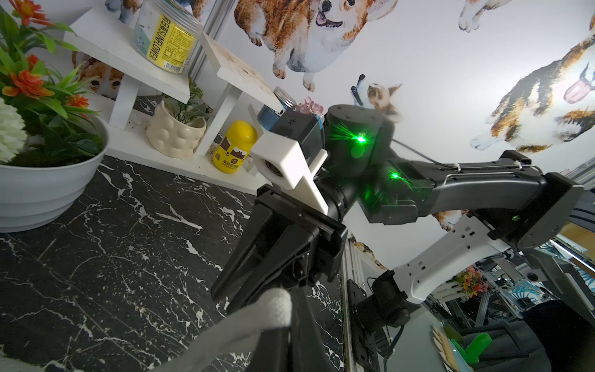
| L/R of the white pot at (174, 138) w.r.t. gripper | left |
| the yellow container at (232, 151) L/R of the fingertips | left |
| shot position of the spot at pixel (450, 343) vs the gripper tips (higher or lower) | lower |
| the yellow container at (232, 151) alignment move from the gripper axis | left by 5.5 inches and down by 3.0 inches |
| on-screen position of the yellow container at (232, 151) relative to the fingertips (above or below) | above |
